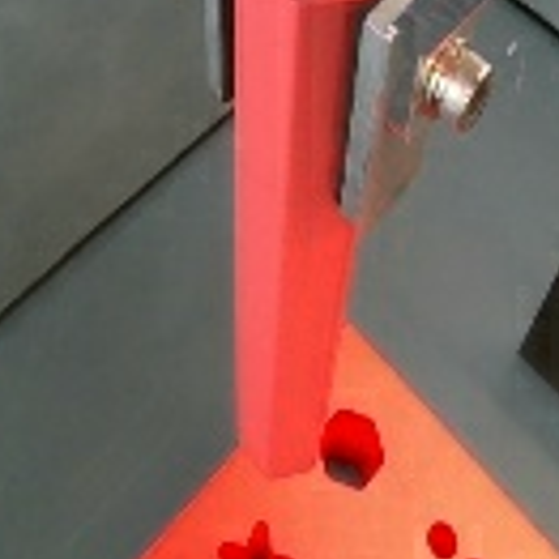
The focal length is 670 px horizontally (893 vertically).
Which one is more in the foreground, point (160, 450) or point (160, 40)?
In the comparison between point (160, 450) and point (160, 40), the closer to the camera is point (160, 450).
Measure how far point (531, 164) and point (138, 518) are from each other.
The straight-line distance between point (531, 164) and point (138, 518) is 0.352m.
depth from camera for point (531, 164)
The distance between the lens and point (531, 164) is 0.521m.
Of point (377, 492) and point (87, 364), which lies nearer to the camera?
Of point (377, 492) and point (87, 364), the lower depth value goes to point (377, 492).
